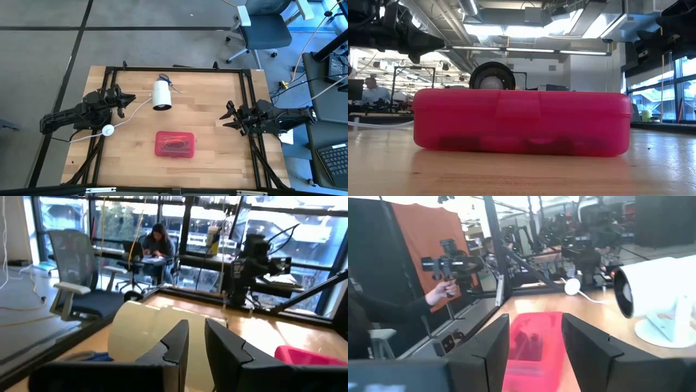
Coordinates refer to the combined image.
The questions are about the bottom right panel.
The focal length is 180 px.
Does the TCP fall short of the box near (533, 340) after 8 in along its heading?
Yep
